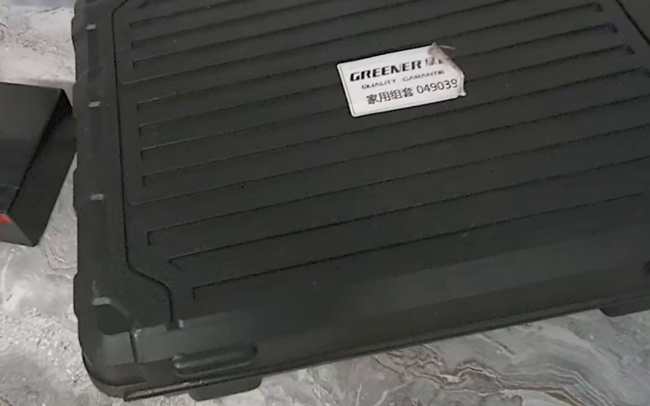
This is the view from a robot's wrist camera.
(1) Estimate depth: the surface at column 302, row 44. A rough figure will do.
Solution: 34 centimetres
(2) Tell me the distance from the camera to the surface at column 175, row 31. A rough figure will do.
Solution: 35 centimetres
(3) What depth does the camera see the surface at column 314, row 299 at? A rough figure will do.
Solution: 26 centimetres
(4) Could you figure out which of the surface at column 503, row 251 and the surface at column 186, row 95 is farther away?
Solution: The surface at column 186, row 95
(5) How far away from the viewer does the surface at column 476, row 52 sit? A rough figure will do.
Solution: 34 centimetres
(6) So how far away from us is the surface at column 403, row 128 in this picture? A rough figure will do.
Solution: 31 centimetres
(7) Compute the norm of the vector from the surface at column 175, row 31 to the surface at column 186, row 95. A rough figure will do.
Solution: 5 centimetres
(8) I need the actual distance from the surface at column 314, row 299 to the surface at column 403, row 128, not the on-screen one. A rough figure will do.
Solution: 11 centimetres
